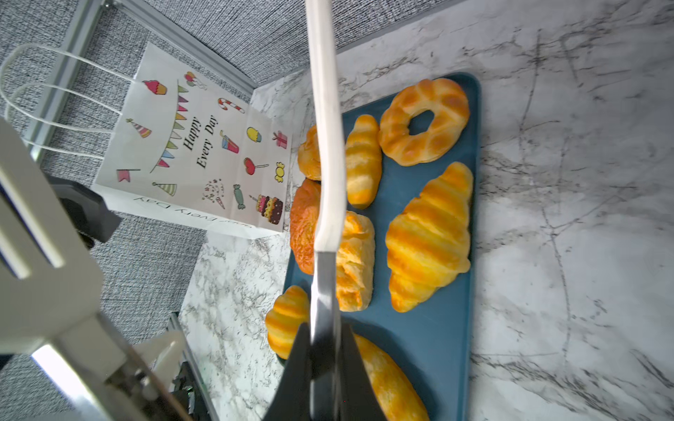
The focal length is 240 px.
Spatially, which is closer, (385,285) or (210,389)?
(385,285)

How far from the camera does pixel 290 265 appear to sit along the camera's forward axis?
0.40m

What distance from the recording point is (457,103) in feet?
0.83

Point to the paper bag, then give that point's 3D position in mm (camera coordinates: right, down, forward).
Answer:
[190,146], at (-219, -90, 340)

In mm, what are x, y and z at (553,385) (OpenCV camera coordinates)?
(159, 120, 185)

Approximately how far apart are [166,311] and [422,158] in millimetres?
857

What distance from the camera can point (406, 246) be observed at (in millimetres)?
228

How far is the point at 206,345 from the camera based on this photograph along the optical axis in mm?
540

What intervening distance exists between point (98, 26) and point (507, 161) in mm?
877

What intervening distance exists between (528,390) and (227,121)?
1.567 ft

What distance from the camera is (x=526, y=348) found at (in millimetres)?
199

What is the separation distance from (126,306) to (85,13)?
69.7cm

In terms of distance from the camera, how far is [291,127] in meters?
0.53

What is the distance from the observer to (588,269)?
187 millimetres

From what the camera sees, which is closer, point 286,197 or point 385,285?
point 385,285

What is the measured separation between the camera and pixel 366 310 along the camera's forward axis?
0.29 meters

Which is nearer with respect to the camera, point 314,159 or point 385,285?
point 385,285

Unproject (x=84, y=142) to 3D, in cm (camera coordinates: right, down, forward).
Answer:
(-61.7, -15.5, 54.5)
